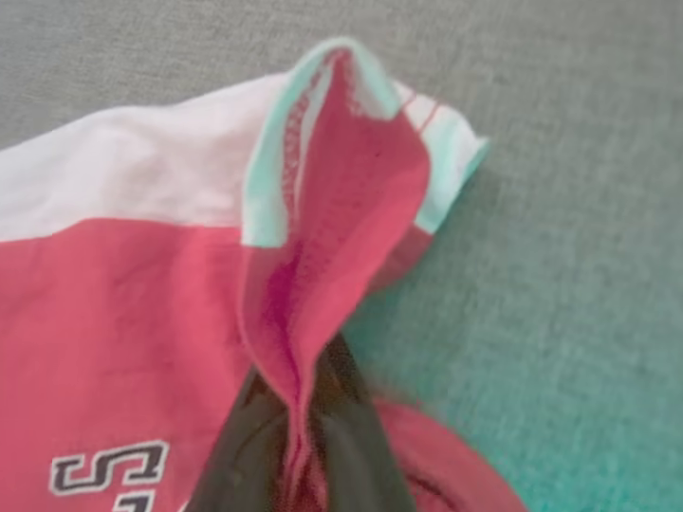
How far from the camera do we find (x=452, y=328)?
8.8 cm

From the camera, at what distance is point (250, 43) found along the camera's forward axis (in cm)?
11.9

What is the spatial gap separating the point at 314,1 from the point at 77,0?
0.084 m

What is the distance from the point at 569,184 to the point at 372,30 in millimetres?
55

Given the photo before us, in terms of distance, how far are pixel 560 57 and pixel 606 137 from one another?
19mm

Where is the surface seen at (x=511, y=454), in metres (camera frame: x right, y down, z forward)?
(0.029, 0.035, 0.081)

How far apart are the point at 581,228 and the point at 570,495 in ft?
0.151

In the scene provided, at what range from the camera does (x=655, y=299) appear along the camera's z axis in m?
0.081

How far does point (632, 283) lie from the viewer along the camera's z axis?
83 millimetres

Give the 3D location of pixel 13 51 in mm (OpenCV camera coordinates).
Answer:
(-108, -68, 148)

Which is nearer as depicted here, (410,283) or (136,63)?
(410,283)

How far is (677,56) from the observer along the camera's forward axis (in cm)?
9.1

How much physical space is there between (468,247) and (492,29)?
4.7 cm

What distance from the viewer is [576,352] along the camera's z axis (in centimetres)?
8.2

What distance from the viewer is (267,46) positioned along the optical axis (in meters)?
0.117

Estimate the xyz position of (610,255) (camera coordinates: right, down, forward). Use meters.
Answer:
(0.046, 0.000, 0.085)

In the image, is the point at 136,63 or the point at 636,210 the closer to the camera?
the point at 636,210

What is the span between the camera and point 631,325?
81mm

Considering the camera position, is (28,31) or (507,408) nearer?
(507,408)

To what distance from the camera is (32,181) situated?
0.120m
